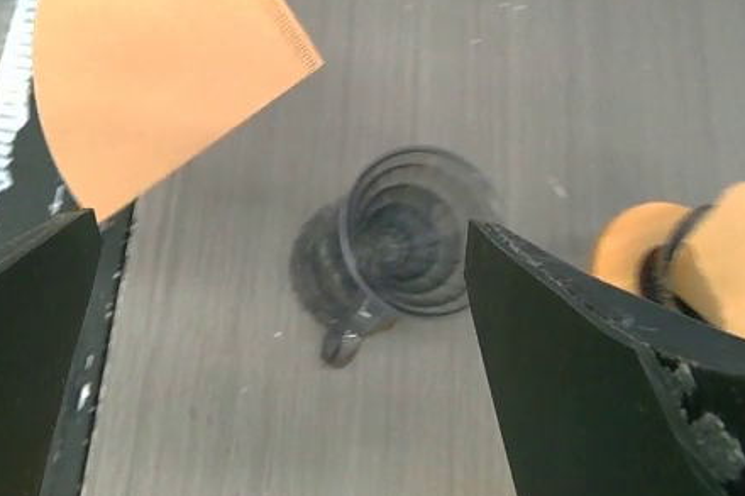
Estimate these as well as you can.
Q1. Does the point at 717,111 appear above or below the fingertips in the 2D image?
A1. Above

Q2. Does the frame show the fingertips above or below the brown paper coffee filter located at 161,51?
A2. Below

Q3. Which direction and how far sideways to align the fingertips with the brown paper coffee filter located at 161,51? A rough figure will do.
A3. Left 46 mm

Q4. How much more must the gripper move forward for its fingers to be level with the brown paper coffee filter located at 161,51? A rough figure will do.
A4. About 107 mm

